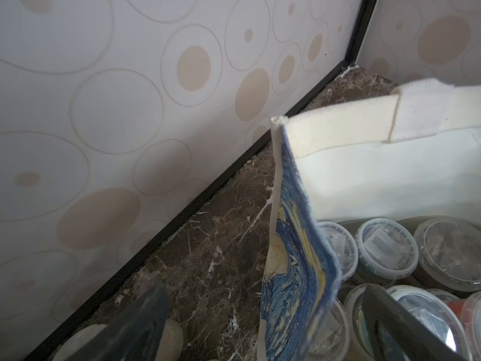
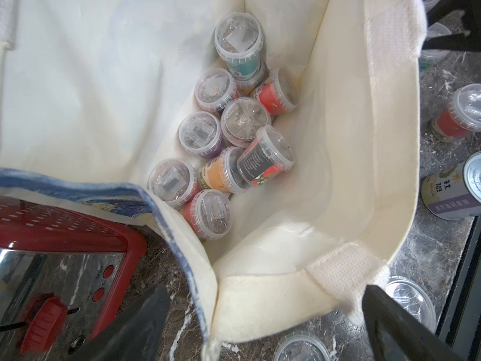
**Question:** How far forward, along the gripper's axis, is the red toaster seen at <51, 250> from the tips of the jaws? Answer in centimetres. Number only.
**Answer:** 9.5

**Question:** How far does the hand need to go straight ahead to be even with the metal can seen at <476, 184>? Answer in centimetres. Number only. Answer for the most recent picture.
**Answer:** 16.1

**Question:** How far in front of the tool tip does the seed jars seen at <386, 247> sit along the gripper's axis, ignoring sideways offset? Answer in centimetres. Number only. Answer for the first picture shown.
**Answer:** 11.8

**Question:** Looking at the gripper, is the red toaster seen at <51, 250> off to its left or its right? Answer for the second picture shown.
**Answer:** left

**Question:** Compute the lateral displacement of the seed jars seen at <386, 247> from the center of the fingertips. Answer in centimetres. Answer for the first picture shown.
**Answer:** 14.3 right

